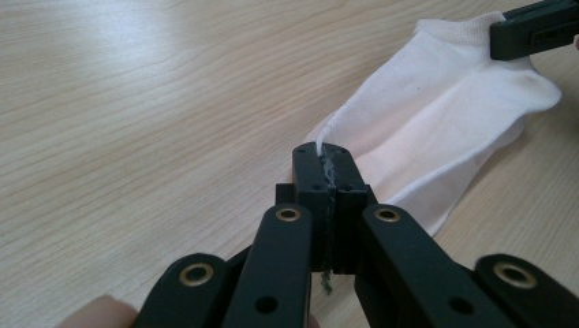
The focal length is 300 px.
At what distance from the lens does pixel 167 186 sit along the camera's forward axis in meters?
0.135

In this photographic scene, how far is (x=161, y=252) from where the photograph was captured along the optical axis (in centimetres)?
11.9

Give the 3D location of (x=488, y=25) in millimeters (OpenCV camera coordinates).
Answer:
(124, -86, 182)

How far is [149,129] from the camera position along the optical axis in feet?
0.493

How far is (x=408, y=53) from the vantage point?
17.9 cm

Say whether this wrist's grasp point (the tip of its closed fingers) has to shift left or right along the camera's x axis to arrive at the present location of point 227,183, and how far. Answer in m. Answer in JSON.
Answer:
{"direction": "left", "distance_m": 0.040}

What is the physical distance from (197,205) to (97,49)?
0.121 meters

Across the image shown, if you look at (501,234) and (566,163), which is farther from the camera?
(566,163)

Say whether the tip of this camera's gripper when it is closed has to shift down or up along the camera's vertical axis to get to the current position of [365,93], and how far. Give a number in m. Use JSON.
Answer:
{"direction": "up", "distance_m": 0.044}

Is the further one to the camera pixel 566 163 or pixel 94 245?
pixel 566 163

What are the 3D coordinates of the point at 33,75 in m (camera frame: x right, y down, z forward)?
(-0.135, -0.046, 0.156)

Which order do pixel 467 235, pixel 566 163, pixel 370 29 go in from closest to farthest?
pixel 467 235 → pixel 566 163 → pixel 370 29

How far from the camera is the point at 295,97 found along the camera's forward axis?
183 mm

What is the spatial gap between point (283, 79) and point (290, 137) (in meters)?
0.047

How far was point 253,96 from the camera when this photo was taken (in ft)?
0.581

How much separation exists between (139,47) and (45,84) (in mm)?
55

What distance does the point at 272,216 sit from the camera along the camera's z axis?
0.245ft

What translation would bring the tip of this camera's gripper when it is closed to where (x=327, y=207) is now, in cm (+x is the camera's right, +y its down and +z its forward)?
(0.0, 0.6, -2.9)

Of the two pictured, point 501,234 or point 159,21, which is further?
point 159,21

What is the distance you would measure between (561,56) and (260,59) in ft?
0.981

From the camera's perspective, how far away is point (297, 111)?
6.96 inches

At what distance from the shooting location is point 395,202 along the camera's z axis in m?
0.141

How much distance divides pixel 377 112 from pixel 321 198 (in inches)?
3.87

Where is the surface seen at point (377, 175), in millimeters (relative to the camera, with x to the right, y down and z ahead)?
(48, 6, 157)

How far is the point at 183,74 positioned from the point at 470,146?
0.563 ft

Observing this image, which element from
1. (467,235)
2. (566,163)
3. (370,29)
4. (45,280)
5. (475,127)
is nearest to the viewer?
(45,280)

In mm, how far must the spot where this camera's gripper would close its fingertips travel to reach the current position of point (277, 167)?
43
